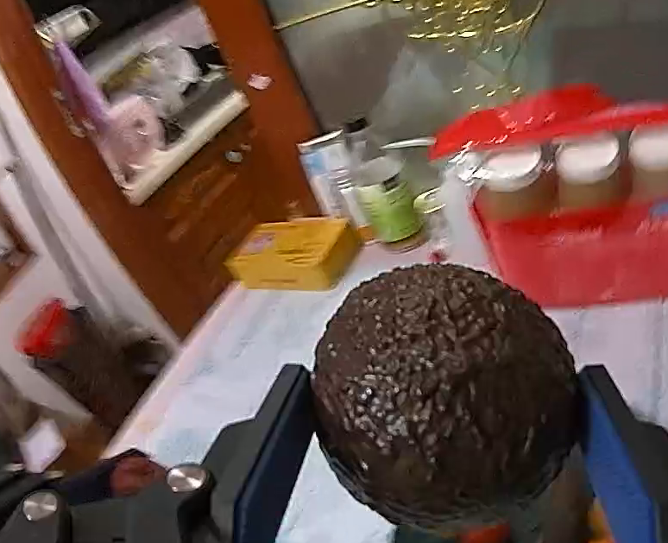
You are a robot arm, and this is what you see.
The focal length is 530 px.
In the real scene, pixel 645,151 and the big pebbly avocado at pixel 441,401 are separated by 38.3 centimetres, point to point.
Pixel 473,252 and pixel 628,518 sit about 57.9 centimetres from each other.
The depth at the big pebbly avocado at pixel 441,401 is 9.3 centimetres.
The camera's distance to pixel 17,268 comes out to 155.2 centimetres.
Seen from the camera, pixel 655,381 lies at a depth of 40.7 centimetres.
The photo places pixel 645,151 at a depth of 37.0 centimetres.
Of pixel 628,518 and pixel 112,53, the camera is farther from pixel 112,53.
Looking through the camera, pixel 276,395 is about 10.8 centimetres away.
